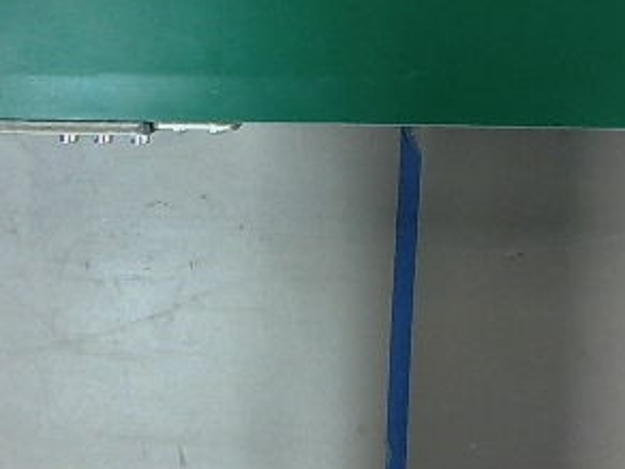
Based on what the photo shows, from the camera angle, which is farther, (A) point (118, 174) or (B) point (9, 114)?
(A) point (118, 174)

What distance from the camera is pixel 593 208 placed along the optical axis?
0.46 m

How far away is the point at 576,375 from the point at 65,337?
0.25 metres

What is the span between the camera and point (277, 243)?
0.47 meters

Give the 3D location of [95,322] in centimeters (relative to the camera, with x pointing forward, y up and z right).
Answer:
(48.1, -4.2, -10.4)

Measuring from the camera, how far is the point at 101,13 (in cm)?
38.0

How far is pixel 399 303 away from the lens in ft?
1.56

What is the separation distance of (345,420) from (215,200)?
12.5 centimetres

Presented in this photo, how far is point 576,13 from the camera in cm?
37.7

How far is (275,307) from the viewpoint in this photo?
478 mm

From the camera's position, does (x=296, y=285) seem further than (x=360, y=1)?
Yes

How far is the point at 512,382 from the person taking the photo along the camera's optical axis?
0.48 meters

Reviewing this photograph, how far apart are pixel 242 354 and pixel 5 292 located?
4.59 inches

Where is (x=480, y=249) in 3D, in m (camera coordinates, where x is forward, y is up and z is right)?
(0.469, -0.007, 0.079)

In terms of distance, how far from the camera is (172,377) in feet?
1.60

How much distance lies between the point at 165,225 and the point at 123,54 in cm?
10.9

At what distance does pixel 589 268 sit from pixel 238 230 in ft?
0.55

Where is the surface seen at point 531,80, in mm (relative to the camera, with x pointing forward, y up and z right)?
(383, 60, 86)

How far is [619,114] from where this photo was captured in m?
0.38

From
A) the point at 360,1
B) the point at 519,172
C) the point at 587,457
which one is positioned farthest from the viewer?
the point at 587,457

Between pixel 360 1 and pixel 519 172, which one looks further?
pixel 519 172

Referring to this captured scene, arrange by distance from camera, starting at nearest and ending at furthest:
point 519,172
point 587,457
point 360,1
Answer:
point 360,1
point 519,172
point 587,457

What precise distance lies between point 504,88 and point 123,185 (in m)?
0.19
